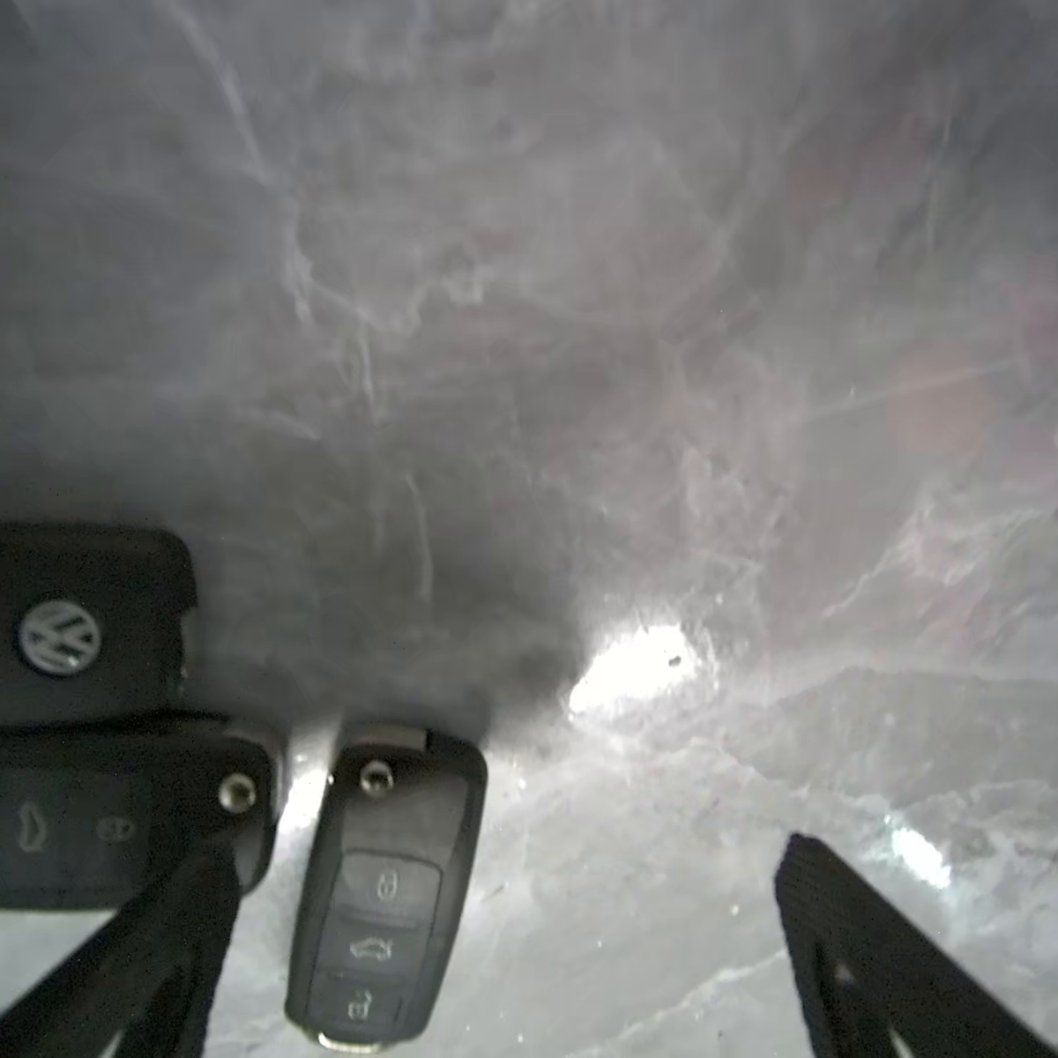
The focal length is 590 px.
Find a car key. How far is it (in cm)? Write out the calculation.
Location: (409, 780)
Edges: (307, 873), (461, 908)
Apparent size = √((461 - 307)² + (908 - 873)²) = 158 px
True size ≈ 3.2 cm
Depth = focal length × true size / apparent size = 590 × 3.2 / 158 = 11.9 cm
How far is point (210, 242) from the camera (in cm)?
11.6
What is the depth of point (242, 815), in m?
0.115
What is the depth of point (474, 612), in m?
0.134
